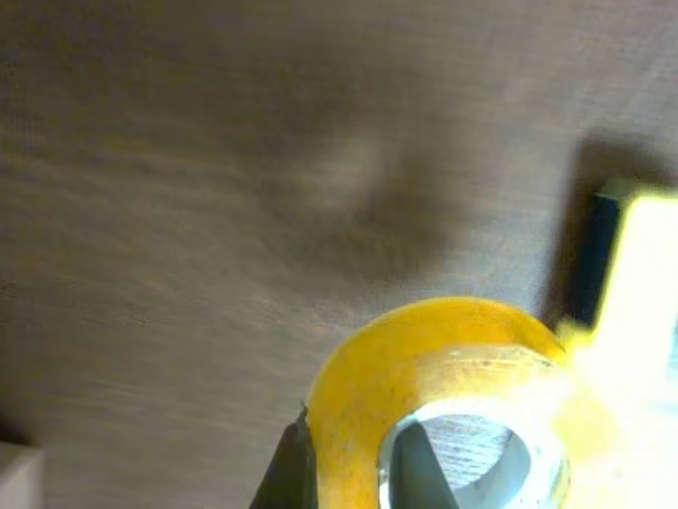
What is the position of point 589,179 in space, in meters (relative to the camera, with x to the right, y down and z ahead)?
(0.062, -0.019, 0.131)

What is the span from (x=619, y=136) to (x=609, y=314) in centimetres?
4.3

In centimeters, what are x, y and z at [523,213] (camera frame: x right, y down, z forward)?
(4.7, -1.1, 13.6)

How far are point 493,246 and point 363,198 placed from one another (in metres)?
0.036

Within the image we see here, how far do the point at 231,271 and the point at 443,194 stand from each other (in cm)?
6.1

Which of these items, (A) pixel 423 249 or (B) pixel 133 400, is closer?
(A) pixel 423 249

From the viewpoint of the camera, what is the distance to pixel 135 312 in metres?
0.157

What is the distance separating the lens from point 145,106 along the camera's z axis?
0.140 m

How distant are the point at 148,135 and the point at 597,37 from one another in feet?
0.372

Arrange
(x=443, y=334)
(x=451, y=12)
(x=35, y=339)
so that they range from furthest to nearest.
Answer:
(x=35, y=339) > (x=451, y=12) > (x=443, y=334)

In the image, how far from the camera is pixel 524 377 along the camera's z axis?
87mm

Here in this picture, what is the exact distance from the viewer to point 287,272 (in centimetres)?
14.8

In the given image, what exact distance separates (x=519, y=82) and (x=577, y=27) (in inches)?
0.68

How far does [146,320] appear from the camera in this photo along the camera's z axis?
0.158 meters

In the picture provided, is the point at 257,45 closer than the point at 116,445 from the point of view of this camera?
Yes

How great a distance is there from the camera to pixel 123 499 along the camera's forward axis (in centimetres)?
17.8

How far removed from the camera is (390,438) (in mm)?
83

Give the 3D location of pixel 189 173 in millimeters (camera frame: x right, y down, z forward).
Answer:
(-39, -21, 143)

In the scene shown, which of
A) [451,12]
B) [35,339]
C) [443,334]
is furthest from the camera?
[35,339]

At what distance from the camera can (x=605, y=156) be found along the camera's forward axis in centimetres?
12.9

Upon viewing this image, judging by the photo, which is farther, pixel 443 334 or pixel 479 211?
pixel 479 211

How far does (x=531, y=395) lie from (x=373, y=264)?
0.210ft

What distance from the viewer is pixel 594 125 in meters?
0.127
